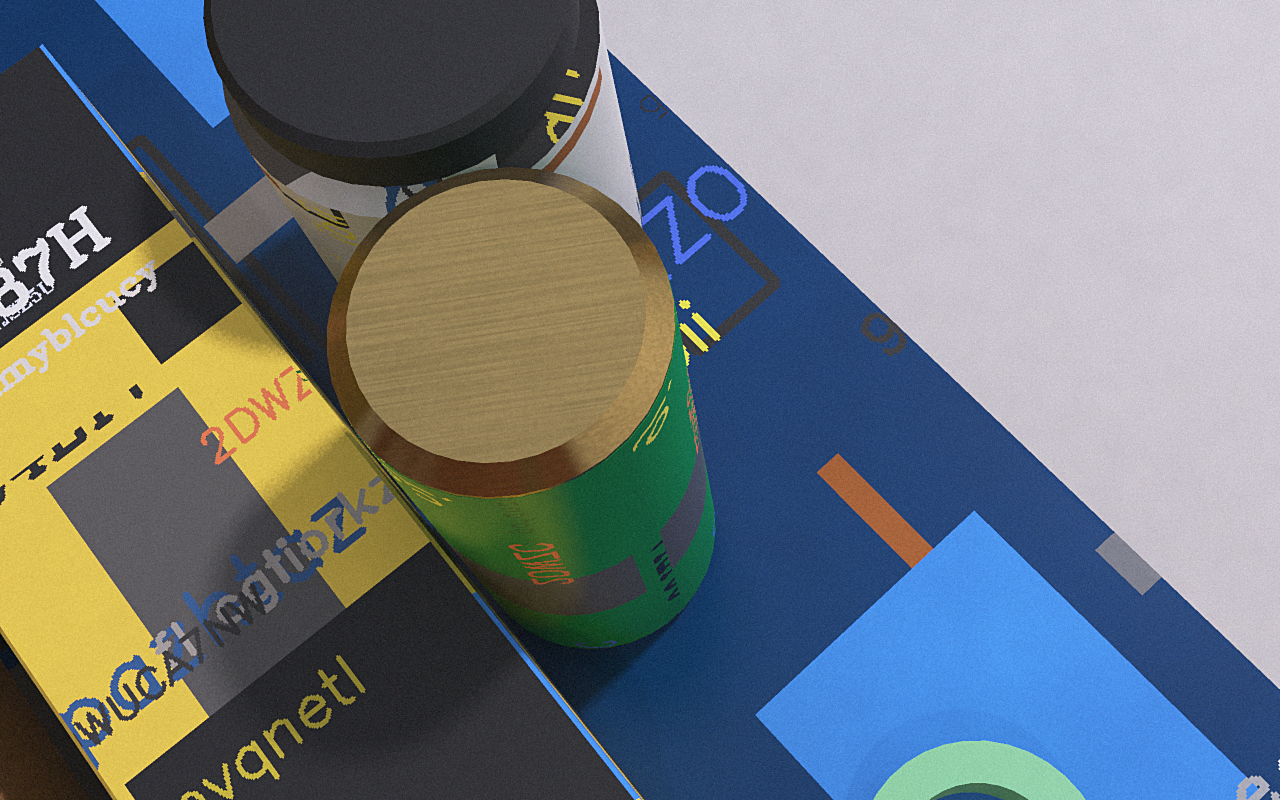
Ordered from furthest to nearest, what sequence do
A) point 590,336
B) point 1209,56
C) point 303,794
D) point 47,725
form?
point 1209,56 > point 47,725 > point 303,794 > point 590,336

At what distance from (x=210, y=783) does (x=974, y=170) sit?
1082mm

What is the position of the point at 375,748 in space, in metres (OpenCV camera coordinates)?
(-0.045, 0.060, 0.293)

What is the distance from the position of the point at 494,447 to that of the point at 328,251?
103mm

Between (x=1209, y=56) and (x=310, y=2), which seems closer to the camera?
(x=310, y=2)

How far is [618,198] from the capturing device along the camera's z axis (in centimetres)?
35.3

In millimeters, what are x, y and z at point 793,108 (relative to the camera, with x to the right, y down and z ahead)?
(119, -227, 1327)

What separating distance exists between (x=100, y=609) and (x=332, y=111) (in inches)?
3.89

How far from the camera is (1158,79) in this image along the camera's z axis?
130.7 centimetres

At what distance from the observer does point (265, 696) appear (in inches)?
11.72

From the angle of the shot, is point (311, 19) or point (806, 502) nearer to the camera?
point (311, 19)

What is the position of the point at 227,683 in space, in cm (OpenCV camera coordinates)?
(-7.2, 5.0, 29.9)

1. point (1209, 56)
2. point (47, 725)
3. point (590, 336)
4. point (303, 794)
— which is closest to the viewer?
point (590, 336)

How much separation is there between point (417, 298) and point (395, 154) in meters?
0.041

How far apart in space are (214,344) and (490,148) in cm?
6.8

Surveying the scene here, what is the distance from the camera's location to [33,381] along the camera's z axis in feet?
1.052

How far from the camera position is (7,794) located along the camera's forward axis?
0.328m

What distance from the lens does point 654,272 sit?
10.05 inches

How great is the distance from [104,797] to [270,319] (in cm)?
11.4

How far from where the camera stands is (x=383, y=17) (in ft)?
0.957

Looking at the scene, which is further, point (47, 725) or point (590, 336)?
point (47, 725)

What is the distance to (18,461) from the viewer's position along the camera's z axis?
0.316 meters

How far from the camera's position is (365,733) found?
294 mm
